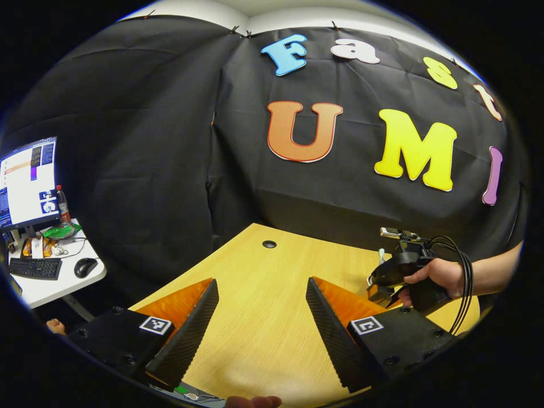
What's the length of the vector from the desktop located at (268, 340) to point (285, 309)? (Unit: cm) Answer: That's roughly 10.2 centimetres.
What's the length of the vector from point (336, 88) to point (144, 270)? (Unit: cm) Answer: That's roughly 120.6 centimetres.
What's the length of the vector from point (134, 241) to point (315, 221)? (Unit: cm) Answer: That's roughly 75.1 centimetres.
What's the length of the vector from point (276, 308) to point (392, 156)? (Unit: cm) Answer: That's roughly 65.4 centimetres.
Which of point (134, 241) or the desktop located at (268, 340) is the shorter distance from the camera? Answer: The desktop located at (268, 340).
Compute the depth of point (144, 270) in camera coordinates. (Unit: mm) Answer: That's 621 millimetres.
